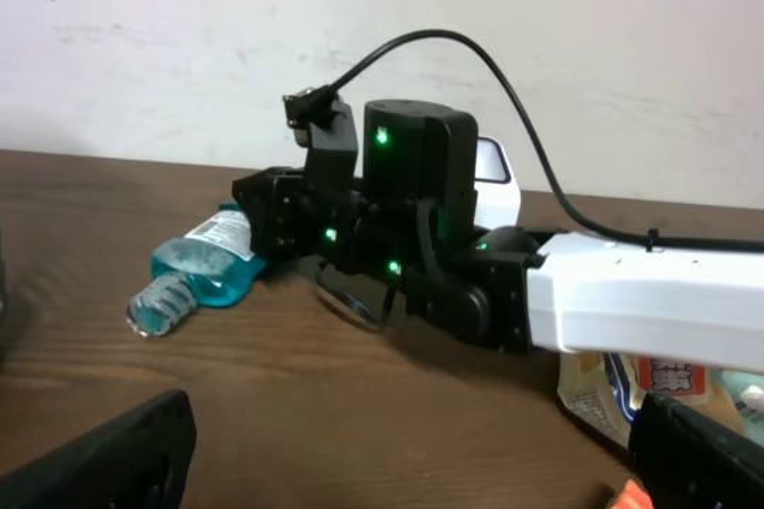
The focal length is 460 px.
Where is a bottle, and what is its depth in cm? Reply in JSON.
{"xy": [204, 263], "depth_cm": 34.9}
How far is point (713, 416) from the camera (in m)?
0.30
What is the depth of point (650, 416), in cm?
8.9
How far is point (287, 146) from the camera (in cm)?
58.4
